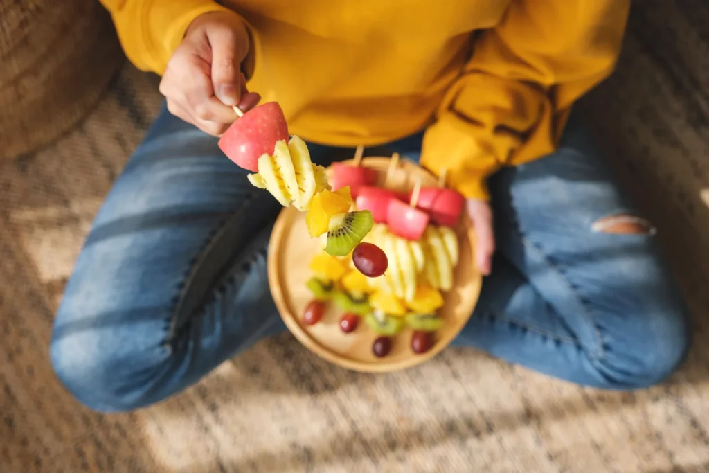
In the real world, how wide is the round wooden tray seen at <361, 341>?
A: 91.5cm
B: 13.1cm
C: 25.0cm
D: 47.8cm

C

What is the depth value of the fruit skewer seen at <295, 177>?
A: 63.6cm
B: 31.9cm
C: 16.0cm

A

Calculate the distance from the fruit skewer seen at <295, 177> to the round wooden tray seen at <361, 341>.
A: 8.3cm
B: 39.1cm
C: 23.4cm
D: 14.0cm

B

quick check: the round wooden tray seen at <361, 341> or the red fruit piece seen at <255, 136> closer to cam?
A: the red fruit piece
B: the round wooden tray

A

